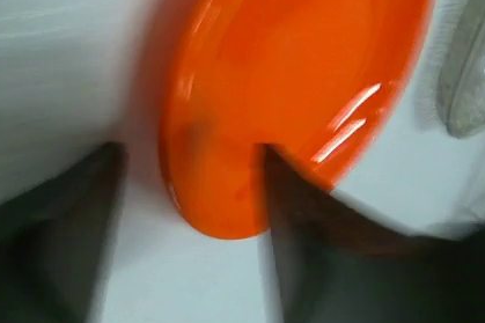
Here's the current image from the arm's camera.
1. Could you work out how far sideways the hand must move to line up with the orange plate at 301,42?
right by 4.4 centimetres
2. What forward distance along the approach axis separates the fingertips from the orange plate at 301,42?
5.0 centimetres
